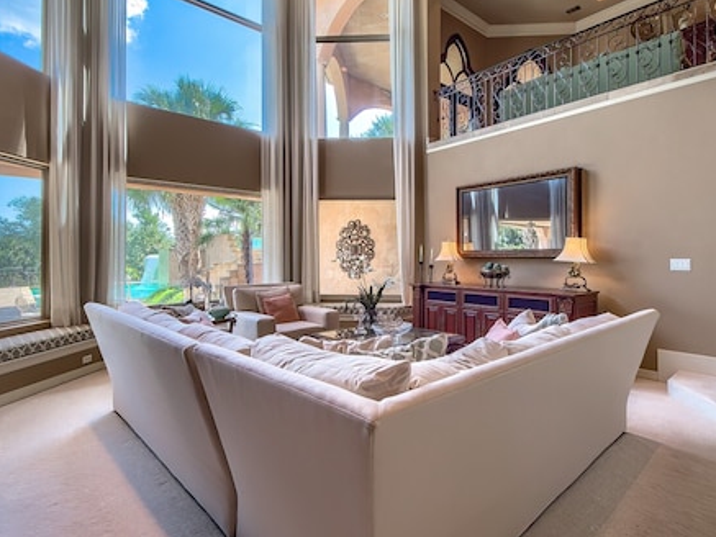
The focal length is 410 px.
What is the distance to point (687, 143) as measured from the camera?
146 inches

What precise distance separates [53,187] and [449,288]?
458 cm

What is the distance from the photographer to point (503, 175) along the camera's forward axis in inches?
206

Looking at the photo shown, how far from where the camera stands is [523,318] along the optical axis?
9.18 feet

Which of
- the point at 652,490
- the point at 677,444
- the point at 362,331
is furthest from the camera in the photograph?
the point at 362,331

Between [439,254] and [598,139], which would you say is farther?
[439,254]

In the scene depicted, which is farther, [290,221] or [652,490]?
[290,221]

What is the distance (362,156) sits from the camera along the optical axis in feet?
21.0

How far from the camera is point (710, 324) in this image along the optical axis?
12.1 feet

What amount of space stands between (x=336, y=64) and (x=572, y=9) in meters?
4.49

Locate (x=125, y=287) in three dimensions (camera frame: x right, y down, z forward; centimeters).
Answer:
(-268, 19, 496)

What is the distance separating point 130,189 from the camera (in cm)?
527

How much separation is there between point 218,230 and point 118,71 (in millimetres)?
2254

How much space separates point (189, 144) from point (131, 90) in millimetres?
877

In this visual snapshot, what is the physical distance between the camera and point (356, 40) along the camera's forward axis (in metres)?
6.46

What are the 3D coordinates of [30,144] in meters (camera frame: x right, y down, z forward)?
(-3.26, -1.26, 4.23)

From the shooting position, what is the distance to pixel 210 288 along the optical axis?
592cm

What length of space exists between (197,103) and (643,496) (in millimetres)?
6167

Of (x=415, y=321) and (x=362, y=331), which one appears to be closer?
(x=362, y=331)

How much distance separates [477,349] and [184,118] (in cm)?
520

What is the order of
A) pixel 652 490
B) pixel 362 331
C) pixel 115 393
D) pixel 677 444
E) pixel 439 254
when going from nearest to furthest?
1. pixel 652 490
2. pixel 677 444
3. pixel 115 393
4. pixel 362 331
5. pixel 439 254

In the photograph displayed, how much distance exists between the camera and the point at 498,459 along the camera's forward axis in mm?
1652

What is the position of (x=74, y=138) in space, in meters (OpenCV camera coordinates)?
(-3.01, -1.41, 4.49)
